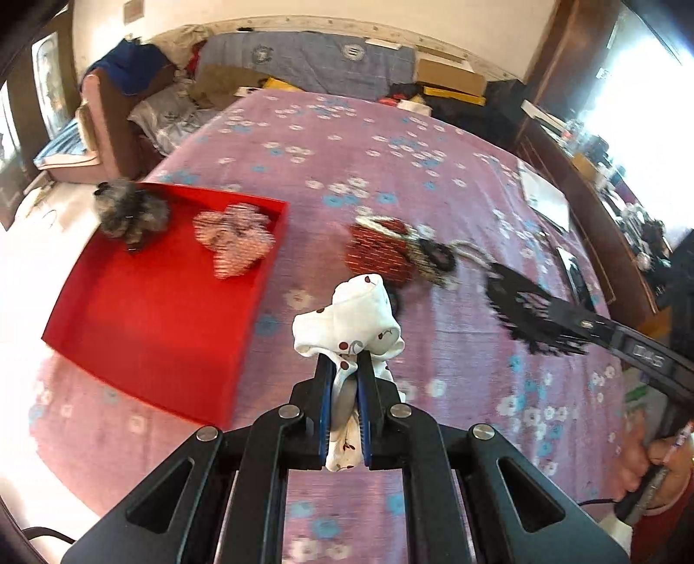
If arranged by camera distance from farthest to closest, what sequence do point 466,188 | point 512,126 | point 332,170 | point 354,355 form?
point 512,126 > point 466,188 > point 332,170 > point 354,355

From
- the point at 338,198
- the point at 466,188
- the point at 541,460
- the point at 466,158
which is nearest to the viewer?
the point at 541,460

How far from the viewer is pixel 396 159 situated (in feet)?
1.393

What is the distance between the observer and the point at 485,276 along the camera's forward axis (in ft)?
1.041

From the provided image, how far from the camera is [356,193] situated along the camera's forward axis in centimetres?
35.4

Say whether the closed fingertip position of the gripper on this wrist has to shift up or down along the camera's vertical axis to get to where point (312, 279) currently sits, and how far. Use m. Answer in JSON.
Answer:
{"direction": "up", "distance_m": 0.046}

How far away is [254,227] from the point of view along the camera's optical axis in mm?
250

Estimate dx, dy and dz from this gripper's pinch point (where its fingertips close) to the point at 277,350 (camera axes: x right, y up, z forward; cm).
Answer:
(-6.0, -1.8, 9.6)

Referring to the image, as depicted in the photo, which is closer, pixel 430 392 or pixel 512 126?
pixel 430 392

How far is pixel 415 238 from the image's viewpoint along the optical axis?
1.029ft

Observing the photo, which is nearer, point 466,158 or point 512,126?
point 466,158

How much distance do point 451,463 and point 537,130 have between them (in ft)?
4.426

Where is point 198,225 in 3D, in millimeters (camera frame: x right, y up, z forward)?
(-156, 68, 247)

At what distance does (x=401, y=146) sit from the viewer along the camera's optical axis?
45.7 cm

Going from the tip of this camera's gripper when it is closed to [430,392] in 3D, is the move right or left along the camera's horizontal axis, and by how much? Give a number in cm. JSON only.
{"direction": "right", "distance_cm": 8.0}

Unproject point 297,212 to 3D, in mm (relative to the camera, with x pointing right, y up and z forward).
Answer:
(-59, 96, 317)

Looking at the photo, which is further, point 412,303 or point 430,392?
point 412,303

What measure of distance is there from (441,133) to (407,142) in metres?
0.143

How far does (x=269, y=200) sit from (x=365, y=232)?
11.1cm

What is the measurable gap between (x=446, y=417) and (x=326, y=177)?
340mm

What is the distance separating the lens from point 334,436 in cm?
10.0

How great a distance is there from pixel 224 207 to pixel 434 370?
0.955ft

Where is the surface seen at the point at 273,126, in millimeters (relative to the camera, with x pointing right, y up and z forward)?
(-138, 313, 430)

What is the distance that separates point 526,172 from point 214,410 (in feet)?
2.537

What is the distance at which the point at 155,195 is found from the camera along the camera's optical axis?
25.1cm

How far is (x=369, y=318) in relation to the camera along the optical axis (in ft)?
0.359

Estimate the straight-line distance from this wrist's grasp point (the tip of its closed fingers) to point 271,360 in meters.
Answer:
0.114
